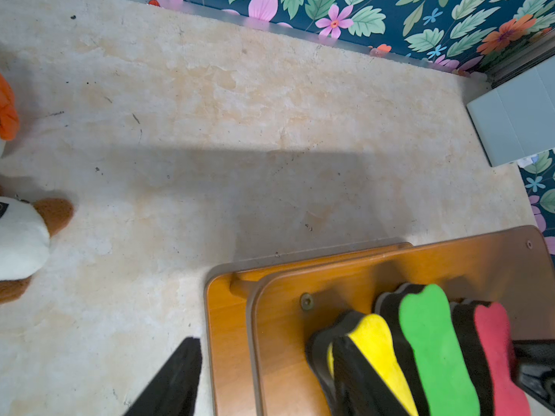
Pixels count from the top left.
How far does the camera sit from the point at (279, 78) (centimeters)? ~35.0 cm
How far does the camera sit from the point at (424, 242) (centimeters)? ~40.1 cm
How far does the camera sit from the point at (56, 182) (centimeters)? ~22.0 cm
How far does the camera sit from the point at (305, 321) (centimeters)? ~13.2 cm
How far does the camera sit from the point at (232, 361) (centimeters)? ~24.2 cm
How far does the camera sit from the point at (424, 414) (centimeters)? ~13.0 cm
